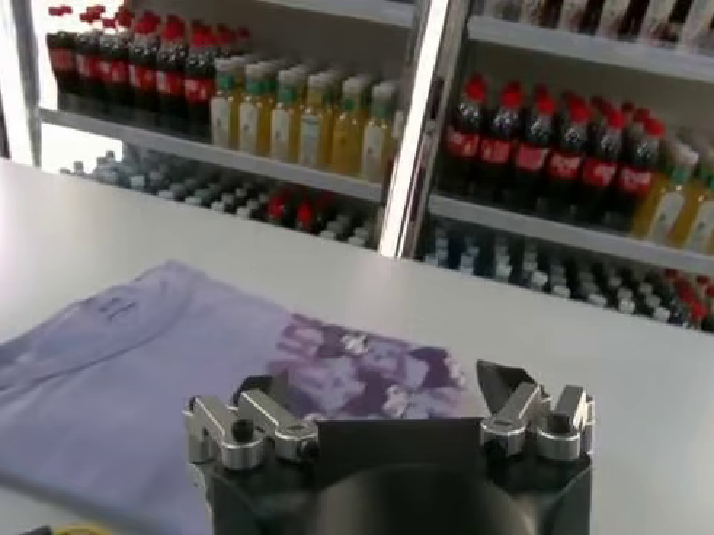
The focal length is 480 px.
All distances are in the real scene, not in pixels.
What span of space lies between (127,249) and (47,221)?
101 mm

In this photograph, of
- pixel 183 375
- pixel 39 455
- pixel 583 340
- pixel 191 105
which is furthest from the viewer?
pixel 191 105

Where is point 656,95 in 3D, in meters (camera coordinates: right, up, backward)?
(0.737, 0.424, -1.156)

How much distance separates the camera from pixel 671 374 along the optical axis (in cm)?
41.3

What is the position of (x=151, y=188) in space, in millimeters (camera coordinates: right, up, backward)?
(-523, 202, -1250)

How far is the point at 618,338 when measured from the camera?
457 mm

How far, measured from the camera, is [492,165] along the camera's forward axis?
99.5 cm

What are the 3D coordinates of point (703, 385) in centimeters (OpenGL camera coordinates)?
(30.1, -10.3, -40.4)

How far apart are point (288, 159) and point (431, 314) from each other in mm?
752

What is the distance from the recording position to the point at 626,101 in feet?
3.851

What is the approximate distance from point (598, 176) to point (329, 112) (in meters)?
0.573

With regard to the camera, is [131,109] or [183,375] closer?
[183,375]

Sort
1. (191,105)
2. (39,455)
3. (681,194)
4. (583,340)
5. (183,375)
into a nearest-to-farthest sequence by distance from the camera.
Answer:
1. (39,455)
2. (183,375)
3. (583,340)
4. (681,194)
5. (191,105)

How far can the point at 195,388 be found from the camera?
0.313 metres

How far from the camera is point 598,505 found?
279 millimetres

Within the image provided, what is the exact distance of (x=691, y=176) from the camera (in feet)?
3.037

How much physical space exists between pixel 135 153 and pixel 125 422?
1.338 m

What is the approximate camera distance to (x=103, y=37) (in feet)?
3.652

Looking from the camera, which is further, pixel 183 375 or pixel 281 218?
pixel 281 218

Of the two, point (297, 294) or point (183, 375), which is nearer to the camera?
point (183, 375)

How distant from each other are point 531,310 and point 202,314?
0.312 metres

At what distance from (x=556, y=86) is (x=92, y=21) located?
3.738ft

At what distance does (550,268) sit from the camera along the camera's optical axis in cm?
115.2
